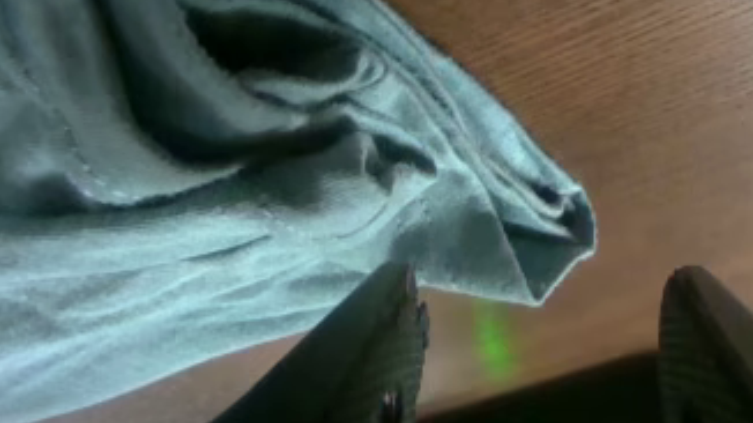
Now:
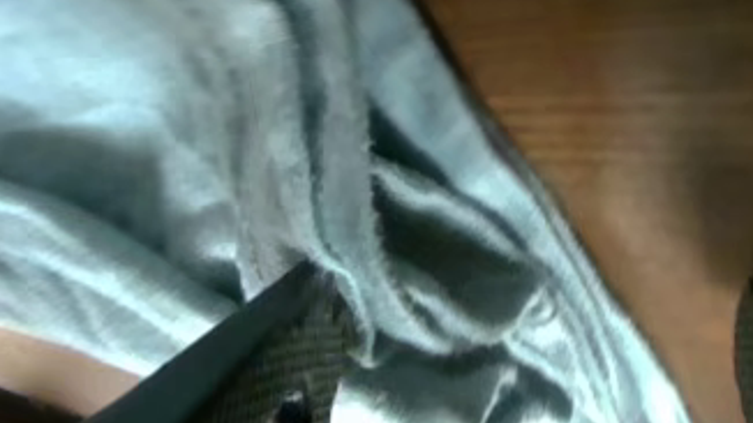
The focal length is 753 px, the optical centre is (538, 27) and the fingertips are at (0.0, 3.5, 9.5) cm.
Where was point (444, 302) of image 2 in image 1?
[284, 81]
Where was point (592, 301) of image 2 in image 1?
[414, 48]
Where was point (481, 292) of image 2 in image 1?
[315, 64]
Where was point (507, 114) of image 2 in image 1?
out of view
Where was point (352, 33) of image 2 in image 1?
out of view
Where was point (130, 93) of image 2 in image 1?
out of view
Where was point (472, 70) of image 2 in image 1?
out of view
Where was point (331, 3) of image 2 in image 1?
out of view
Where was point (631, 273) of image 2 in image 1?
[436, 13]
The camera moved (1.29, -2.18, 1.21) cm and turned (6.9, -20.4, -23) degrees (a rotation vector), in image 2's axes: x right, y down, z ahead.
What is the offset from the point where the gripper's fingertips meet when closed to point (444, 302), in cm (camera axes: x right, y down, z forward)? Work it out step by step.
In image 1: (284, 81)
Lens distortion: small
Without the rotation = (284, 81) rotated by (-6.9, 20.4, 23) degrees = (535, 119)
Parallax in y = 119 − 302 = -183 px
Pixels from centre = 119 − 27 = 92 px
Depth = (focal length × move down − pixels from centre × move ahead) / parallax = (753 × (-2.18) − 92 × 1.21) / (-183) = (-1641.54 − 111.32) / (-183) = -1752.86 / (-183) = 9.6 cm
Right of the camera = (x − centre x) × depth / focal length = (444 − 538) × 9.6 / 753 = -1.2 cm
Down from the camera = (y − centre y) × depth / focal length = (302 − 27) × 9.6 / 753 = 3.5 cm
Offset = (right, down, depth) − fingertips = (-1.2, 3.5, 9.6) − (0.0, 3.5, 9.5) = (-1.2, 0.0, 0.1) cm
Would closing now pinch that exact spot? yes
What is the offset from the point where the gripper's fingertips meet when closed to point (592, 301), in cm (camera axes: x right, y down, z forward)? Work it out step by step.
In image 1: (414, 48)
Lens distortion: small
Without the rotation = (414, 48) rotated by (-6.9, 20.4, 23) degrees = (661, 141)
Parallax in y = 141 − 301 = -160 px
Pixels from centre = 141 − 27 = 114 px
Depth = (focal length × move down − pixels from centre × move ahead) / parallax = (753 × (-2.18) − 114 × 1.21) / (-160) = (-1641.54 − 137.94) / (-160) = -1779.48 / (-160) = 11.1 cm
Right of the camera = (x − centre x) × depth / focal length = (592 − 538) × 11.1 / 753 = 0.8 cm
Down from the camera = (y − centre y) × depth / focal length = (301 − 27) × 11.1 / 753 = 4.0 cm
Offset = (right, down, depth) − fingertips = (0.8, 4.0, 11.1) − (0.0, 3.5, 9.5) = (0.8, 0.5, 1.6) cm
Would closing now pinch that exact spot? maybe
